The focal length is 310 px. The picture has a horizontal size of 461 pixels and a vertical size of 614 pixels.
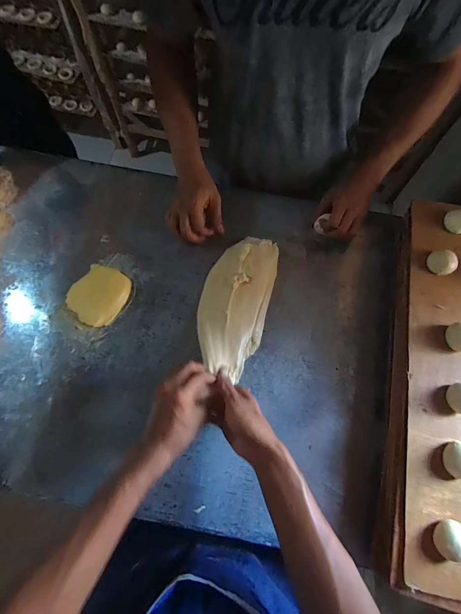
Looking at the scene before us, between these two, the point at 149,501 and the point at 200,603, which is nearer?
the point at 200,603

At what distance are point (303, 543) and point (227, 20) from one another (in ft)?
2.30

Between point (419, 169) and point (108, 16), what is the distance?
5.110ft

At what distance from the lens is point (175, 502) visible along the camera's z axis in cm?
47.0

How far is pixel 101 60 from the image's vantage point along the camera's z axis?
141.6 cm

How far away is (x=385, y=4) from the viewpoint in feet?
1.35

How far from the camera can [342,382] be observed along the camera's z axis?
53.0 cm

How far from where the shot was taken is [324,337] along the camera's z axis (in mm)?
564

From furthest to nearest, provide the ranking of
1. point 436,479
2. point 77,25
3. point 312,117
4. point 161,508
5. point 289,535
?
1. point 77,25
2. point 312,117
3. point 161,508
4. point 436,479
5. point 289,535

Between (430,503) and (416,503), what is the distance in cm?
2.0

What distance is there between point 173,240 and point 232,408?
1.184ft

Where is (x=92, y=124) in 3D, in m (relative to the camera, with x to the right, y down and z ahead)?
(-0.795, -1.060, 1.820)

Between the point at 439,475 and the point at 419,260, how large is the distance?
337 millimetres

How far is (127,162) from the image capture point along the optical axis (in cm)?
194.5

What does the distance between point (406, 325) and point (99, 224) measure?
609mm

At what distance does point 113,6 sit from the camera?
4.121ft

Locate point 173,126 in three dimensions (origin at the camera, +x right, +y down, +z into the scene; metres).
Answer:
(-0.107, -0.342, 0.590)

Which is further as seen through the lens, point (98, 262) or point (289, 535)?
point (98, 262)

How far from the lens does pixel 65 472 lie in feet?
1.58

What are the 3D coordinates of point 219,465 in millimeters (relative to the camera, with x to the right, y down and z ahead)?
(-17, 251, 487)

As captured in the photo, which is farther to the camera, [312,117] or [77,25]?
[77,25]

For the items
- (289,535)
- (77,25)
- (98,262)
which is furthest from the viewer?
(77,25)

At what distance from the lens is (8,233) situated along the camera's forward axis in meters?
0.63
